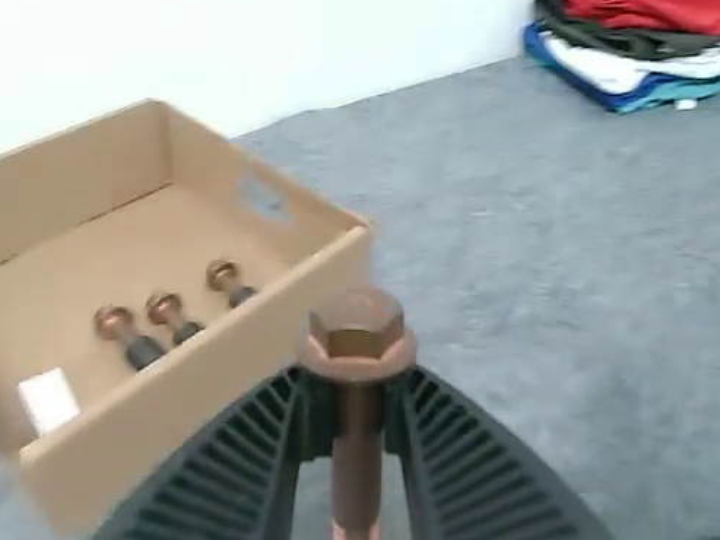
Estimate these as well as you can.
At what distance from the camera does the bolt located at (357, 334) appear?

0.116 m.

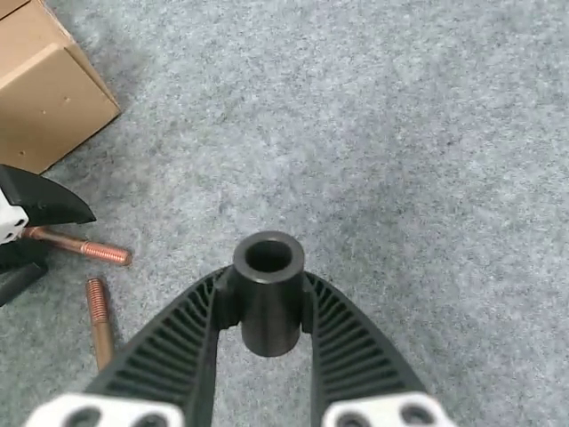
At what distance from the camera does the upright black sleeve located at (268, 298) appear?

0.108 m.

